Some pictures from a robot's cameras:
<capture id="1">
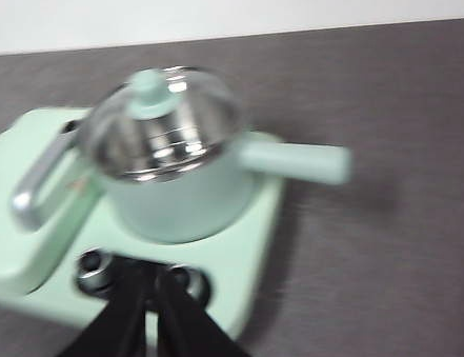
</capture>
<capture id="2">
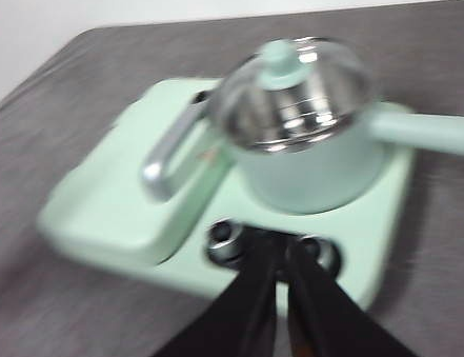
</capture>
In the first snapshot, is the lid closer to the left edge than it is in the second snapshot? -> yes
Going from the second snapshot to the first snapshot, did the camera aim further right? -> yes
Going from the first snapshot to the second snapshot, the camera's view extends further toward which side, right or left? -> left
